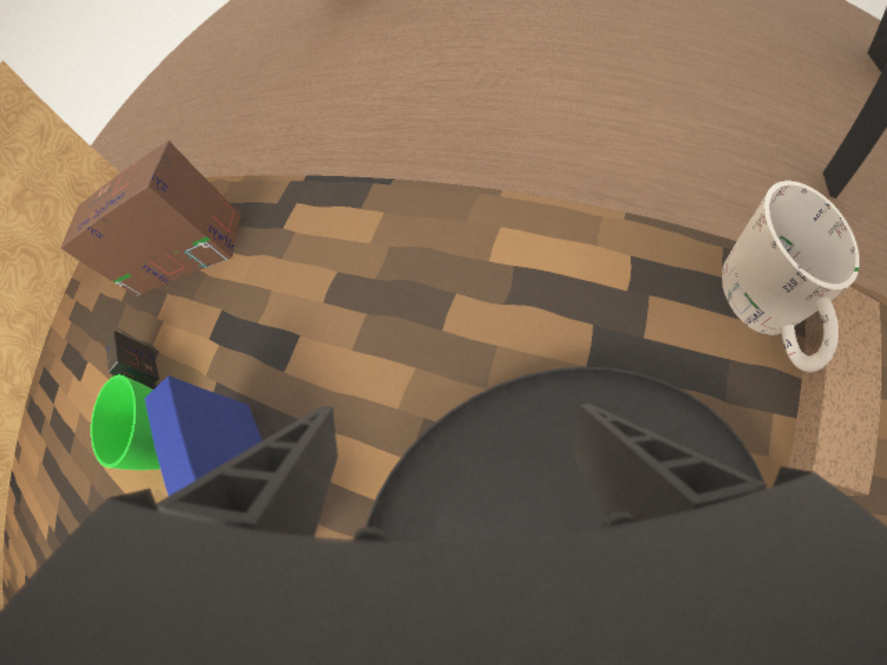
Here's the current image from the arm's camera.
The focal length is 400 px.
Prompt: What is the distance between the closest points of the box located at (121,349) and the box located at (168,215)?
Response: 3 inches

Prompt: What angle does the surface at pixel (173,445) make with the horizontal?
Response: 0°

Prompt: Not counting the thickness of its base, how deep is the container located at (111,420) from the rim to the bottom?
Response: 2 inches

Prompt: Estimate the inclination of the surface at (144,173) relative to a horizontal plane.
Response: 1°

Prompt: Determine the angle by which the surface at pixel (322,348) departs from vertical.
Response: 90°

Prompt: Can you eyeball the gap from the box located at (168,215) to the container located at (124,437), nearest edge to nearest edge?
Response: 5 inches

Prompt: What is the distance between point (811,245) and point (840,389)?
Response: 4 inches

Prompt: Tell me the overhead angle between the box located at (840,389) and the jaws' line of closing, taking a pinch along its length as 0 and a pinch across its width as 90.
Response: 65°

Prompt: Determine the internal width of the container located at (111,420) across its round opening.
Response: 3 inches

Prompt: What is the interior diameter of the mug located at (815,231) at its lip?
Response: 3 inches

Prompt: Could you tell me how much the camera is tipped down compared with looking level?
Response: 66°

